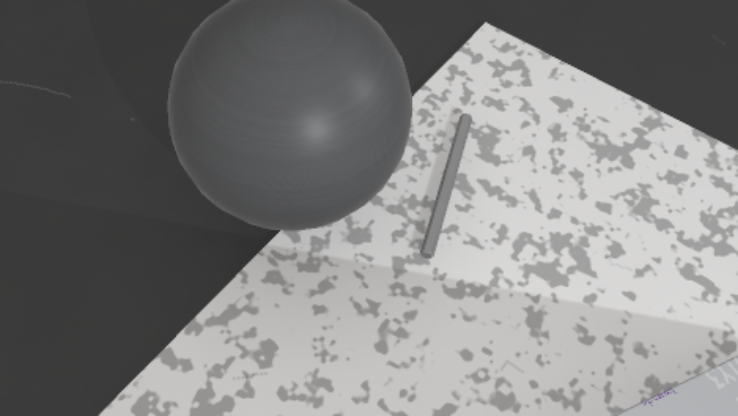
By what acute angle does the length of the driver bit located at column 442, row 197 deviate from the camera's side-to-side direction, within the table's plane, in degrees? 74
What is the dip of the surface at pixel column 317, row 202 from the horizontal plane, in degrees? 88
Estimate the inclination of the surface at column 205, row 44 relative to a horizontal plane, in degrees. 38
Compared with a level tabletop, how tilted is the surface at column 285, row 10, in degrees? 8
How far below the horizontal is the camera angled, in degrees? 56
